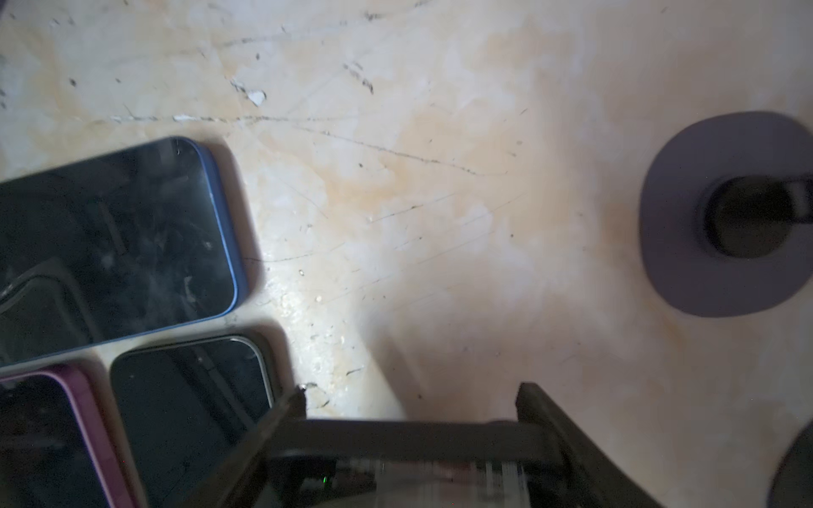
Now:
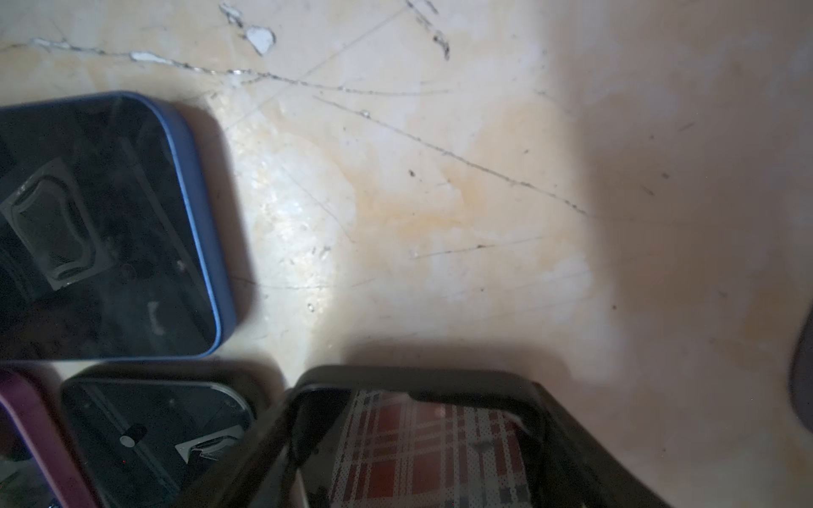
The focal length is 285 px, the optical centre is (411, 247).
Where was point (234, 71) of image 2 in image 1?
[240, 118]
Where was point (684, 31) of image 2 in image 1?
[506, 59]
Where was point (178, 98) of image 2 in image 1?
[204, 140]
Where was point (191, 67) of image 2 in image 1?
[212, 120]
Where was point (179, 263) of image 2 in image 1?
[208, 244]
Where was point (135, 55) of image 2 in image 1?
[176, 117]
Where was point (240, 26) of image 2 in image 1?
[244, 91]
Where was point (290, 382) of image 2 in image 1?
[290, 337]
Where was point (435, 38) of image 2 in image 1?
[363, 83]
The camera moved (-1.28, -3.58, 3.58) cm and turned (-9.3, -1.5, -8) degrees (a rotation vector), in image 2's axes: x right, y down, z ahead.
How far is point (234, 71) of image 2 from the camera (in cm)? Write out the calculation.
Match in image 1: (240, 118)
Lens distortion: small, but non-square pixels can throw off triangulation
Depth ≈ 7.8 cm
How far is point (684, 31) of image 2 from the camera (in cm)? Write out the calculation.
Match in image 1: (506, 59)
Lens distortion: small, but non-square pixels can throw off triangulation
Depth ≈ 6.9 cm
